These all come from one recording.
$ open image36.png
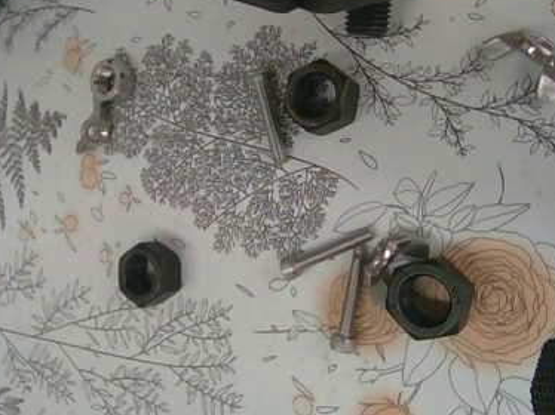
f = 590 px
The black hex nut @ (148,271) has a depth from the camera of 25.0 cm.
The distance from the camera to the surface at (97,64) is 25.4 cm.
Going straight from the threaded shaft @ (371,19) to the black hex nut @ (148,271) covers 13.7 cm.
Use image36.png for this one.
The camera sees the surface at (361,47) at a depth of 20.7 cm.
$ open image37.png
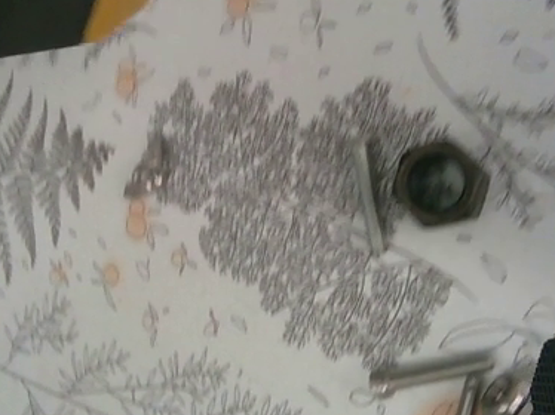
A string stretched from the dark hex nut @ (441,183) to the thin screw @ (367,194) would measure 2.2 cm.
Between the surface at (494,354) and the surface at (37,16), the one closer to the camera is the surface at (37,16).
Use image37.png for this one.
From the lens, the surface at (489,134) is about 17.1 cm away.
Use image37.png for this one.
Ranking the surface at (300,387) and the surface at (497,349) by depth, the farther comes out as the surface at (300,387).
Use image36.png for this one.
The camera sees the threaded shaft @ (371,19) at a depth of 19.1 cm.
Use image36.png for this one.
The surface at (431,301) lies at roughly 19.6 cm from the camera.
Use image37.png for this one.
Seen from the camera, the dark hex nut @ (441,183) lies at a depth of 17.7 cm.
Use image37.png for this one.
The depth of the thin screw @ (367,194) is 18.3 cm.
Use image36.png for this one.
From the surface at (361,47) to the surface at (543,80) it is 6.2 cm.
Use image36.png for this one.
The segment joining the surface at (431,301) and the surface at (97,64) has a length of 17.1 cm.
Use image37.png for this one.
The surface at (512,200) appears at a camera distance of 16.8 cm.
